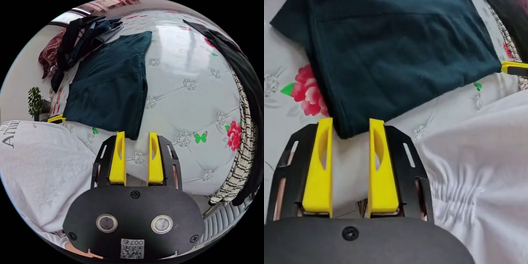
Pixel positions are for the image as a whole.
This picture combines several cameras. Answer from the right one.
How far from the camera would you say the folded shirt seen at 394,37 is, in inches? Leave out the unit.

7.5

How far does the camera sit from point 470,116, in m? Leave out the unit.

0.284

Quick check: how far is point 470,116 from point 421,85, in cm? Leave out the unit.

13.8

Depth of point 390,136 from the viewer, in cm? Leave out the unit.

10.5

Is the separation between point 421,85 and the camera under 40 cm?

Yes.

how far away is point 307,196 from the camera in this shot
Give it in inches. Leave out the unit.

2.3

